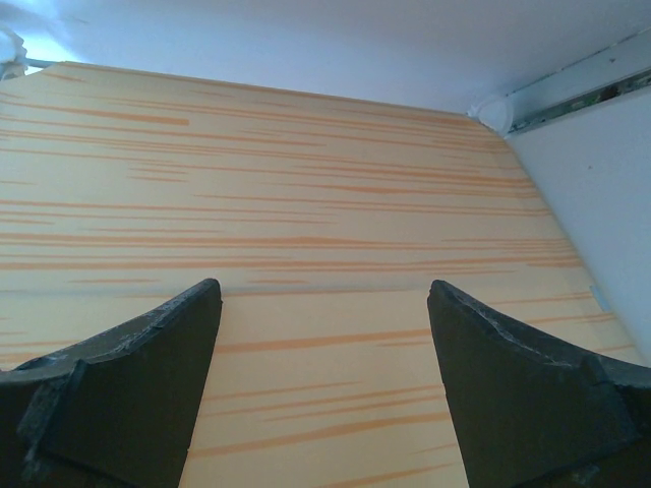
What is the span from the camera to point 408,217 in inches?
8.64

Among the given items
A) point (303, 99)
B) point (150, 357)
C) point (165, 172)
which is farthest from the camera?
point (303, 99)

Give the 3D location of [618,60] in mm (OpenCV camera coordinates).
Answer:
(154, -97, 209)

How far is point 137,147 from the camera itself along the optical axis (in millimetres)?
199

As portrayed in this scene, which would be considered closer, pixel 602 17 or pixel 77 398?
pixel 77 398

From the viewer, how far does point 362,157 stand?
23.7 cm

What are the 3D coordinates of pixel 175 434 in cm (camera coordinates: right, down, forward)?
(-4.0, 5.0, 10.4)

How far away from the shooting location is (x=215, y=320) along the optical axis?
0.140m

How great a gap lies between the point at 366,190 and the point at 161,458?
6.41 inches

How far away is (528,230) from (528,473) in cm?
19.2

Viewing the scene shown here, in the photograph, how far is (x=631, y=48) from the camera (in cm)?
20.5

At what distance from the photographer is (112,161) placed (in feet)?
0.625

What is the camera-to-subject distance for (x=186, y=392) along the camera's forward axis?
112 millimetres

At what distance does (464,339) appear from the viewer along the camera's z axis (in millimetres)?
112

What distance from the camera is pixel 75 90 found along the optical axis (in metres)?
0.209

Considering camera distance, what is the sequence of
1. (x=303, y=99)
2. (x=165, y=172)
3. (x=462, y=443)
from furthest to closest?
(x=303, y=99), (x=165, y=172), (x=462, y=443)

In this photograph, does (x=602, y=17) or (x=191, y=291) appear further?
(x=602, y=17)

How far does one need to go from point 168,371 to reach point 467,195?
0.662 feet

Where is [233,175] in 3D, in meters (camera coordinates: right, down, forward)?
(-0.049, -0.035, 0.205)

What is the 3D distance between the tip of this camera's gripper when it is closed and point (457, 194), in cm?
13.1

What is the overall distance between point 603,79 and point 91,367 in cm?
26.6

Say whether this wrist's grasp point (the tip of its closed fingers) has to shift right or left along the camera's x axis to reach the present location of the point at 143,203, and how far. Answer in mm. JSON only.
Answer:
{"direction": "left", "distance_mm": 83}

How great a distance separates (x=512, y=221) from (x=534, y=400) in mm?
190

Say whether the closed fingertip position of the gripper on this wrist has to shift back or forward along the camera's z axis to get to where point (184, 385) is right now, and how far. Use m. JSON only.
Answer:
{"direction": "back", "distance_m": 0.039}

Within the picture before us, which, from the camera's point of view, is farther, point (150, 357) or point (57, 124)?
point (57, 124)

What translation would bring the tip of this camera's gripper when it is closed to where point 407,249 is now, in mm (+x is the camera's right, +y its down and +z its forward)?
(43, -14, 58)

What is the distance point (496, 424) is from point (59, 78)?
0.251 metres
